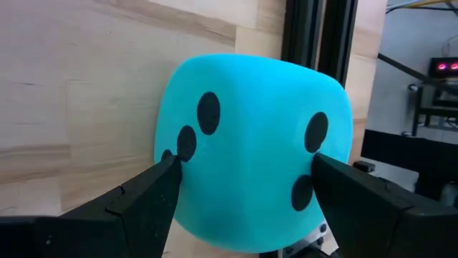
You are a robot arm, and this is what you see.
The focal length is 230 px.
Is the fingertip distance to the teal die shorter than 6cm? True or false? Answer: True.
